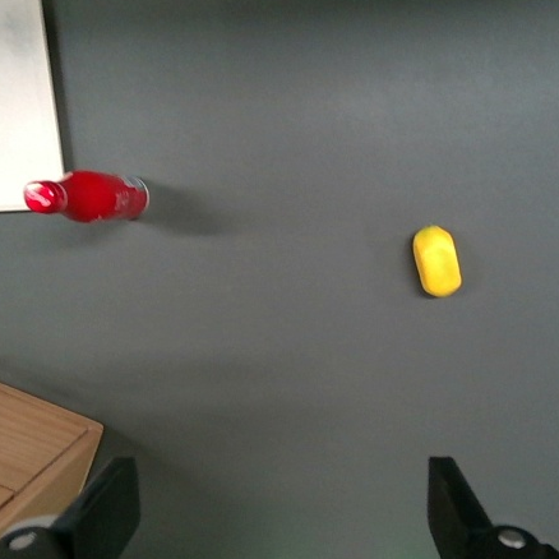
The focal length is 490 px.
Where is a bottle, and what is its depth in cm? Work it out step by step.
Position in the image: (86, 195)
Edge pixels: (86, 171), (86, 222)
Size in pixels = 222 - 171 = 51 px
Physical size ≈ 5.0 cm
Distance from the camera = focal length · physical size / size in pixels = 490 · 5.0 / 51 = 48.0 cm
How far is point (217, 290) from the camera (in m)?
0.61
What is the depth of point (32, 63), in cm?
56.3
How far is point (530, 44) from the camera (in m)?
0.55
